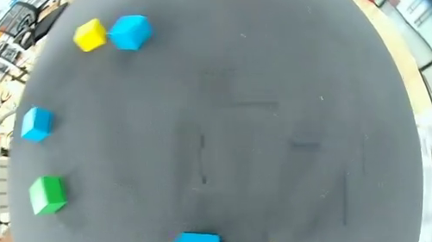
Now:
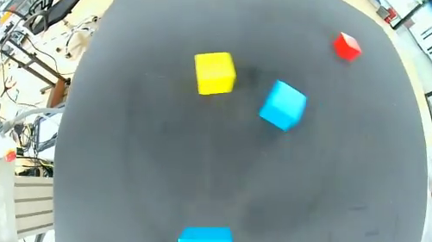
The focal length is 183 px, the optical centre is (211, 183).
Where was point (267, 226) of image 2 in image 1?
[114, 129]
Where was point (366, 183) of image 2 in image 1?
[256, 75]
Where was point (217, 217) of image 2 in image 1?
[80, 130]
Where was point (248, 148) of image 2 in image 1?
[107, 73]
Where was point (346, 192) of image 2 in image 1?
[216, 85]
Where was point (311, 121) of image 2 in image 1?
[169, 37]
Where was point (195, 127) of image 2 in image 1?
[80, 74]
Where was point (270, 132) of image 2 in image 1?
[126, 57]
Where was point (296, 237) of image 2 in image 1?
[144, 138]
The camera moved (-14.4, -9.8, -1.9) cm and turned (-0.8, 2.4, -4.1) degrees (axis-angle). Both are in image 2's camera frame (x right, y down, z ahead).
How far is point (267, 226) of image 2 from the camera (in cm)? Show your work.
In image 1: (114, 129)
Lens distortion: too large to triangulate
Depth by eye ~ 16.2 cm
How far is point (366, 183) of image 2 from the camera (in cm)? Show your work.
In image 1: (256, 75)
Lens distortion: too large to triangulate
Depth by eye ~ 16.2 cm
